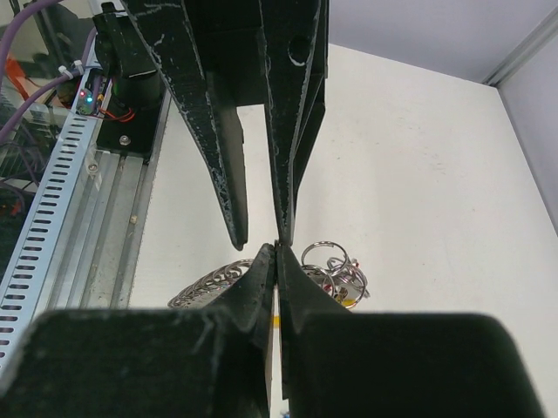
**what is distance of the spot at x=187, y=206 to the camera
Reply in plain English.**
The distance between the lens and the spot at x=187, y=206 is 17.4 in.

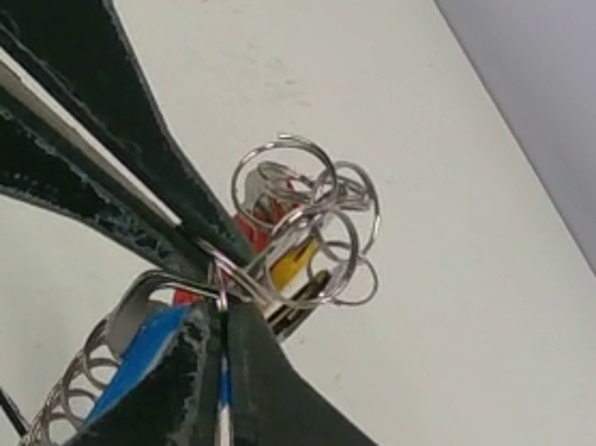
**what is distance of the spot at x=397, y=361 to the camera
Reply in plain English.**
The distance between the lens and the spot at x=397, y=361 is 19.8 in.

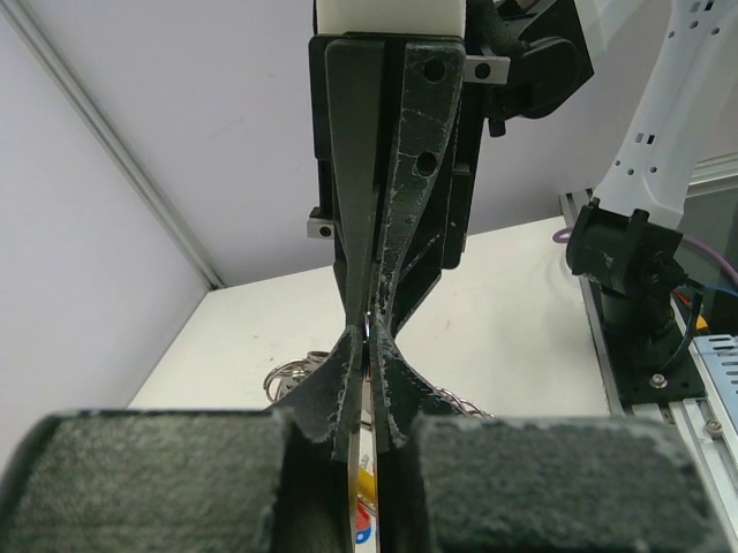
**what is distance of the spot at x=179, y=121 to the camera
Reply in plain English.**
The distance between the lens and the spot at x=179, y=121 is 30.6 in.

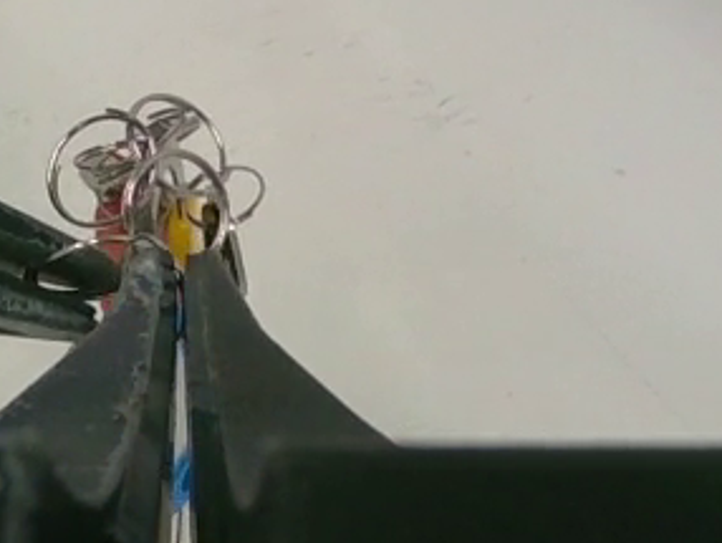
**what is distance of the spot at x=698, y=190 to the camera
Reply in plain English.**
The distance between the lens and the spot at x=698, y=190 is 21.0 in.

